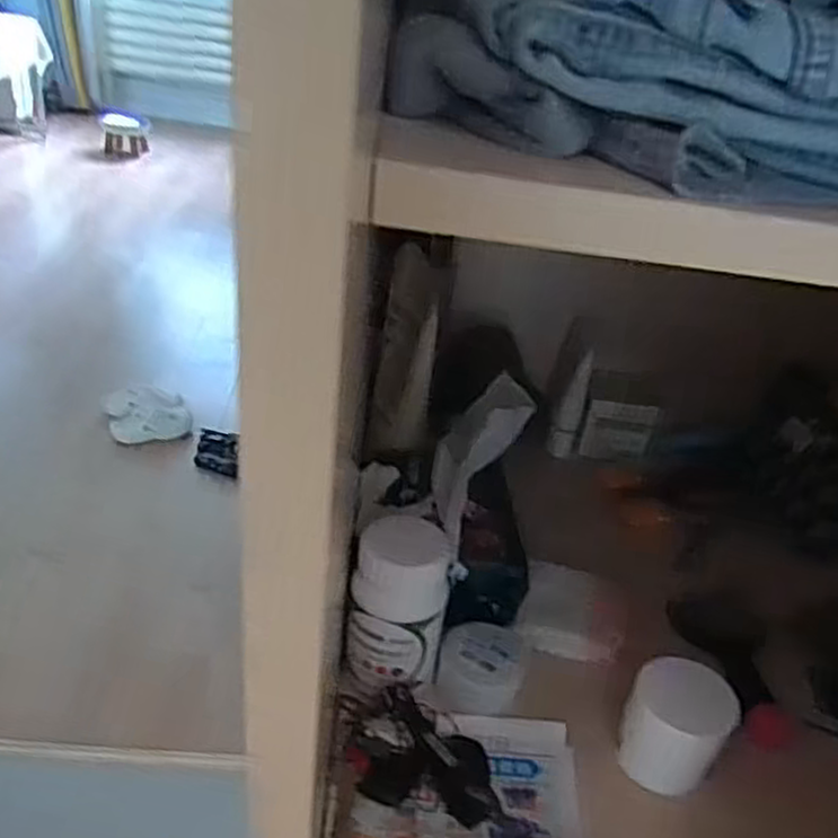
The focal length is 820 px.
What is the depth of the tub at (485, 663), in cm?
52.6
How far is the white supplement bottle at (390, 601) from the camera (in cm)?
49.7
